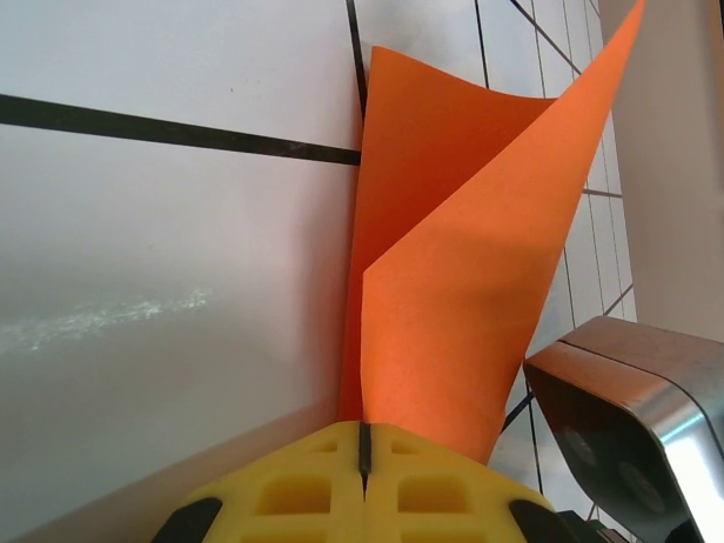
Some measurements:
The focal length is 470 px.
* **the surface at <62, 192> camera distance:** 65 mm
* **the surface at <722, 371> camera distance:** 78 mm
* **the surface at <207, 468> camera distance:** 79 mm
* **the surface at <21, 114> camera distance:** 62 mm
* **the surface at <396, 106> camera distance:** 128 mm
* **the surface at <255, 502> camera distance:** 64 mm
